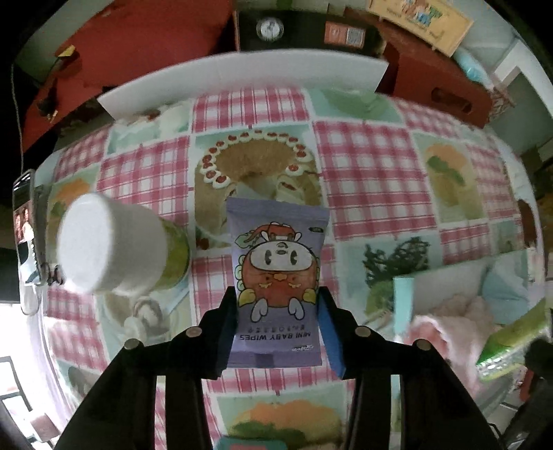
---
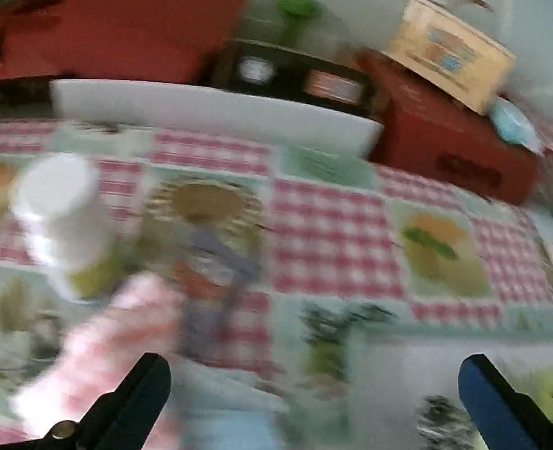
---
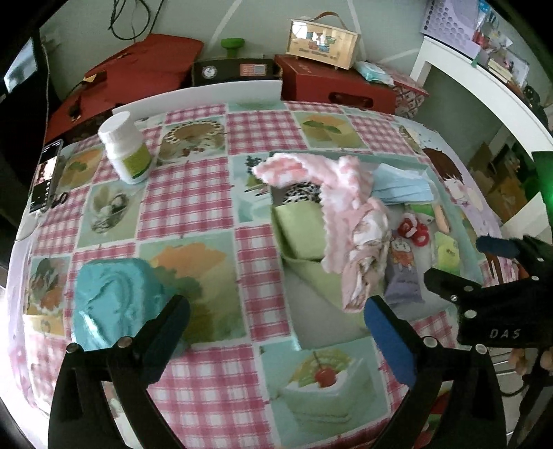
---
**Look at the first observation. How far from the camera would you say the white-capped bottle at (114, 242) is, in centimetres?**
The depth of the white-capped bottle at (114, 242) is 7.1 cm.

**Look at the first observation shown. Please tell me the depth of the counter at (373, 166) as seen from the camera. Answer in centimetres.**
The range from the camera to the counter at (373, 166) is 18.4 cm.

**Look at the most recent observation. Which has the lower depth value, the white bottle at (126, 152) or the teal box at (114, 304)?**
From the camera's viewpoint, the closer of the white bottle at (126, 152) and the teal box at (114, 304) is the teal box.

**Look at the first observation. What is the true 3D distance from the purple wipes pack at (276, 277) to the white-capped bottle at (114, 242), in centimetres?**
The purple wipes pack at (276, 277) and the white-capped bottle at (114, 242) sit about 7.9 cm from each other.

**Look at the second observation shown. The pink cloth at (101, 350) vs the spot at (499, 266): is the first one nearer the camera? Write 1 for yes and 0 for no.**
1

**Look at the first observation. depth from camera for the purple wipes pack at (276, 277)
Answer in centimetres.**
Along the camera's viewing axis, the purple wipes pack at (276, 277) is 10.6 cm out.

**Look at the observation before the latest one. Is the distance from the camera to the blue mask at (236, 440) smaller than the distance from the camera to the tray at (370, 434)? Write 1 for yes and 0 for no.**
1

